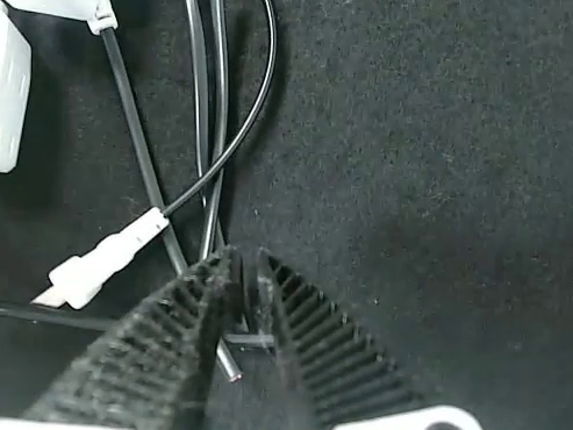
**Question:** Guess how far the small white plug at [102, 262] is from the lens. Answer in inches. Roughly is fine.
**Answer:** 7 in

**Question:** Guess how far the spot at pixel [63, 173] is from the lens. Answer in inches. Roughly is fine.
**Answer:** 7 in

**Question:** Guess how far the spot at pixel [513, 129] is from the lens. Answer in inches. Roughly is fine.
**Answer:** 7 in

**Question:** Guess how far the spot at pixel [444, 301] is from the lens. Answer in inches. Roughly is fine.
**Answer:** 7 in

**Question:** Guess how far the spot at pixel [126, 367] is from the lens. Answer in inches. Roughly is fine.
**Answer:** 4 in

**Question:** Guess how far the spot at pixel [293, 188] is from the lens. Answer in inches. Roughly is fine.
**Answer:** 7 in

